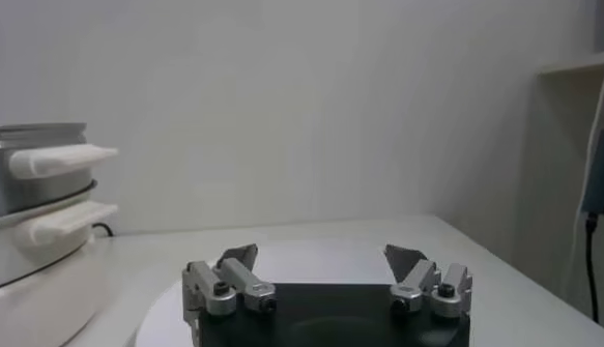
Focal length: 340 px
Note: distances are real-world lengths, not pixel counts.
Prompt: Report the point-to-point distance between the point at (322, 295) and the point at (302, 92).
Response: roughly 52.5 cm

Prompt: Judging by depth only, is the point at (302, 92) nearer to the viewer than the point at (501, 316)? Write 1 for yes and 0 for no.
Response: 0

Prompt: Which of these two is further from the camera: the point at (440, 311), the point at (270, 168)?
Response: The point at (270, 168), I'd say.

